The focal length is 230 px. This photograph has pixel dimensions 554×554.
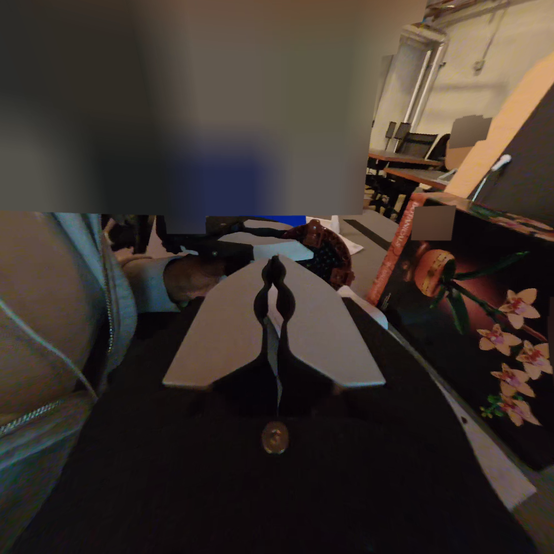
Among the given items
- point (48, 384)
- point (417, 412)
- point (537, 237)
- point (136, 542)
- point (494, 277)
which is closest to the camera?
point (136, 542)

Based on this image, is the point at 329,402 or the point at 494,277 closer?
the point at 329,402

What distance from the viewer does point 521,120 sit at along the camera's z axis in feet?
1.04

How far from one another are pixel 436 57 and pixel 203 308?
21.386 feet

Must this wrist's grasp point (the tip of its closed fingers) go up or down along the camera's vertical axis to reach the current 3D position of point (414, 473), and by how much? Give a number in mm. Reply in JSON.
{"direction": "down", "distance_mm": 48}

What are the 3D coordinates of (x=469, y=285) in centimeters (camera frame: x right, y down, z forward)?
(21.3, 1.0, 25.8)

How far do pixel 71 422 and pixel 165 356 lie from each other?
129 mm

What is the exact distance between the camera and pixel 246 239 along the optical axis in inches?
8.78

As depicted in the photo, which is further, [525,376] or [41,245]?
[525,376]

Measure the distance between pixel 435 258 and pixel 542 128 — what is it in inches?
8.44

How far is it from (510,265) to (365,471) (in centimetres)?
27.7

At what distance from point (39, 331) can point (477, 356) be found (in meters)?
0.40

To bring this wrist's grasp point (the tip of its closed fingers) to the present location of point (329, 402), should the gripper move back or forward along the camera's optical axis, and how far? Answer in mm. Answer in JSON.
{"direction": "back", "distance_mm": 84}

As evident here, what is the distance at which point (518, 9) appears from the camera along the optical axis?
3391mm

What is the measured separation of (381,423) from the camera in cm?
5.5

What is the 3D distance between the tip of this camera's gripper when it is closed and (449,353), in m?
0.28

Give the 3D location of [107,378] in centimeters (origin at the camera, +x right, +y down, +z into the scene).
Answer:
(-16.5, 9.9, 22.7)

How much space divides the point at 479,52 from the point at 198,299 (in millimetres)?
6247

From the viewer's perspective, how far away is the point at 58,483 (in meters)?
0.05

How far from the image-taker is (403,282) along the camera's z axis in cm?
34.1

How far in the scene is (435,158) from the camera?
3.34 meters

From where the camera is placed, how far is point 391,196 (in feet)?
7.97

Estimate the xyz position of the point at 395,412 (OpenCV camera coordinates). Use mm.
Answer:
(29, 33, 58)

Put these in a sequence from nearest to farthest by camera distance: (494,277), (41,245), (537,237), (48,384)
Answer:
(48,384) → (41,245) → (537,237) → (494,277)

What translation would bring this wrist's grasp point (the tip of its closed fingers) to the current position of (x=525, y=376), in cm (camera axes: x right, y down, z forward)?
(23.6, 10.4, 7.6)

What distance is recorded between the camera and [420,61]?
4.55 meters
